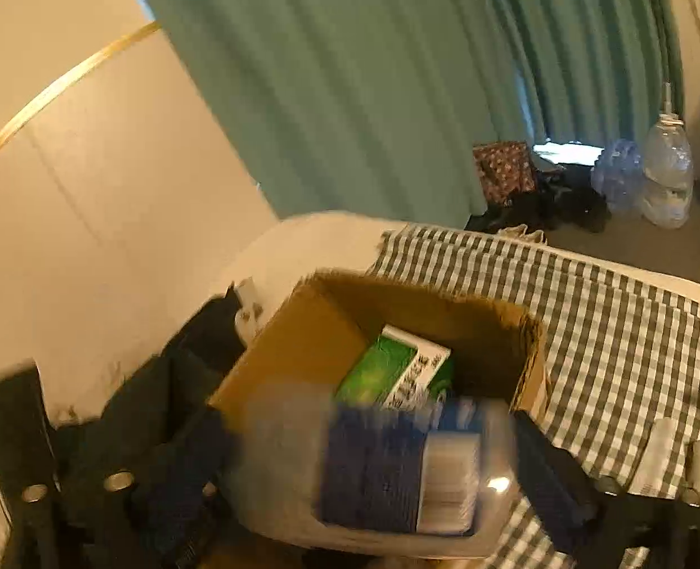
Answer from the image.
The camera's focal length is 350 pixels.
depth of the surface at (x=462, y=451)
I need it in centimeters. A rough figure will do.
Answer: ~8cm
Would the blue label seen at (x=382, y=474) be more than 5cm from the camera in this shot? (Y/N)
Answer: Y
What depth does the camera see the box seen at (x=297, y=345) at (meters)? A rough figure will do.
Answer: ~0.30m
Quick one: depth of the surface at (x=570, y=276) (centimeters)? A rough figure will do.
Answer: ~32cm
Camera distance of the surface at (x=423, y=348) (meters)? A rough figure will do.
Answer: ~0.28m
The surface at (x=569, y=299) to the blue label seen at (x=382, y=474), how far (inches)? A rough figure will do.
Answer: ~12in
